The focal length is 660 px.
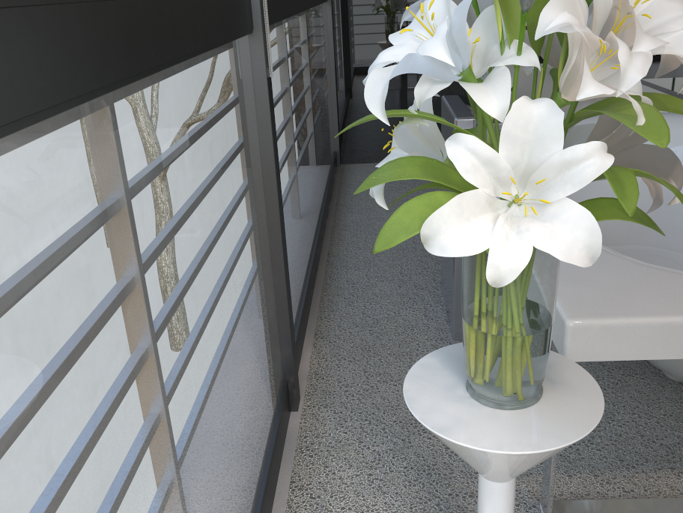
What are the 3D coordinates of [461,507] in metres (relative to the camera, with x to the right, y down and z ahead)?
(0.26, 0.55, 1.46)

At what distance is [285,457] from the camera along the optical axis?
5.43ft

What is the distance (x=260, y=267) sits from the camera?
7.51ft

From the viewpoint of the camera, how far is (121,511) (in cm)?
167

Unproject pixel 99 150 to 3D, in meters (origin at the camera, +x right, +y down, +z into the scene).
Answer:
(-1.20, -0.52, 3.31)

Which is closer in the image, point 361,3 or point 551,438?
point 551,438

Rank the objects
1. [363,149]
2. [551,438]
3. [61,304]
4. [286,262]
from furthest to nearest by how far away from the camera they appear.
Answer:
[363,149] > [61,304] > [286,262] > [551,438]

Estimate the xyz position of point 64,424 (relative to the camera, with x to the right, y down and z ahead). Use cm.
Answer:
(-76, 46, 184)

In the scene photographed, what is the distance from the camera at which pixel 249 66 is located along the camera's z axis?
2394mm

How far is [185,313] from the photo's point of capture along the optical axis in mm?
8499

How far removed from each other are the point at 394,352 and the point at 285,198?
0.93m

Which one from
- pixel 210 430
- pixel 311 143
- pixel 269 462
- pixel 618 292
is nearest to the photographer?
pixel 618 292

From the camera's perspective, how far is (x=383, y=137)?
4.21 meters

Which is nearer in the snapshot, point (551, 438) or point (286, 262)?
point (551, 438)

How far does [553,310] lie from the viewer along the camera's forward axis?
0.94 meters

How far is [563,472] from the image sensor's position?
1.54 meters

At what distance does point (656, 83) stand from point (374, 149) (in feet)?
5.79

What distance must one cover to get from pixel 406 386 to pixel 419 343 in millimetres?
1081

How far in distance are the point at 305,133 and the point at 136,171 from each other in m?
2.07

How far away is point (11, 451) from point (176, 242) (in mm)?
787

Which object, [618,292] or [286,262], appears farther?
[286,262]

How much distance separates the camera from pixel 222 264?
145 centimetres

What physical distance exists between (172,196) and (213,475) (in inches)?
51.5
